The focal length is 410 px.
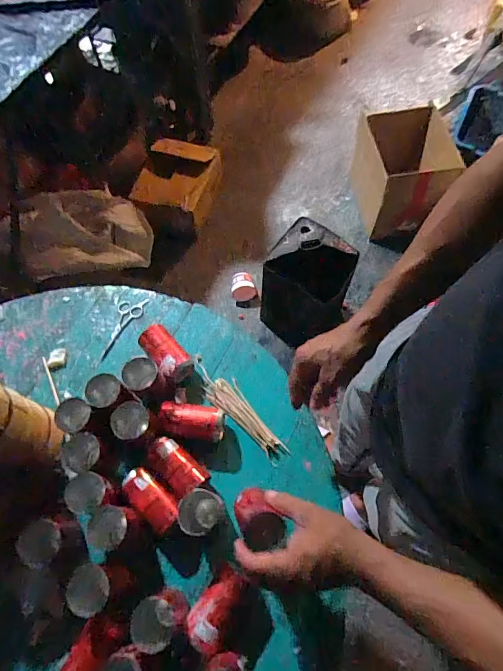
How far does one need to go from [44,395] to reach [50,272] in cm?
87.7

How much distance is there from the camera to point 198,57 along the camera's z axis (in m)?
1.826

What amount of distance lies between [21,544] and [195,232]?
1.431m

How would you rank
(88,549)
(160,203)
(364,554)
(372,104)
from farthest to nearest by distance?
(372,104) → (160,203) → (88,549) → (364,554)

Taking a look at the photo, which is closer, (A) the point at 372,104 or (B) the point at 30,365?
(B) the point at 30,365

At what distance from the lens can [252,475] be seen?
0.627 m

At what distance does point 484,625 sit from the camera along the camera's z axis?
0.348m

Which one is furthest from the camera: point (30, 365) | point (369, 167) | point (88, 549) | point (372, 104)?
point (372, 104)

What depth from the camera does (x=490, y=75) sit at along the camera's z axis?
5.440ft

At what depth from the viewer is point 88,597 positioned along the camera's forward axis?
1.667 ft

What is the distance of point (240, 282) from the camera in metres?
1.541

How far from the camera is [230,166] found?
175.8 centimetres

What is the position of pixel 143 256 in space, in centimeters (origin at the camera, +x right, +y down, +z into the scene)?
(-40.3, -29.3, 151.2)

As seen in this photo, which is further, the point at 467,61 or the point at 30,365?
the point at 467,61

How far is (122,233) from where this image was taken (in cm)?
145.4

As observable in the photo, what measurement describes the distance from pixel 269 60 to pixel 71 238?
149.8 centimetres

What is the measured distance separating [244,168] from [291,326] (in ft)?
2.623

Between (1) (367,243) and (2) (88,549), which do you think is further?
(1) (367,243)

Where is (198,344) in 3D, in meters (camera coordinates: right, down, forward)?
(-0.095, 0.015, 0.720)

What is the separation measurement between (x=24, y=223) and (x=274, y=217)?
3.241ft

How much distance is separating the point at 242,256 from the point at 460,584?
153.5 centimetres

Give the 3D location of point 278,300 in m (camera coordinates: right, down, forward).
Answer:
(0.092, -0.119, 1.374)

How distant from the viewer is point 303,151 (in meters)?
1.913
